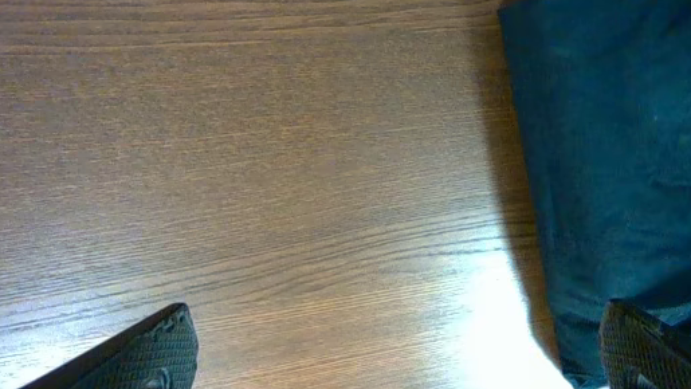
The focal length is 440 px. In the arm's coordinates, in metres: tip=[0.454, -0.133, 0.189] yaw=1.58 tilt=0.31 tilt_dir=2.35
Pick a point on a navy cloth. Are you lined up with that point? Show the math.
Navy cloth: at (628, 105)
Spot straight below the gripper: (332, 150)
Error right in the picture ~ 0.191 m
Error up in the picture ~ 0.030 m
Picture right, in the arm's axes = (cos(yaw), sin(yaw)) = (cos(1.58), sin(1.58)) = (-0.009, 1.000)
Picture up, in the arm's axes = (-sin(yaw), cos(yaw)) = (-1.000, -0.009)
Move = error right * picture right + error up * picture up = 0.191 * (-0.009, 1.000) + 0.030 * (-1.000, -0.009) = (-0.032, 0.191) m
Target = tip + move = (0.454, -0.133) + (-0.032, 0.191) = (0.422, 0.058) m
Distance to move = sqrt((-0.032)**2 + 0.191**2) = 0.194 m
Lined up (within 0.02 m)? 0.194 >= 0.02, so no
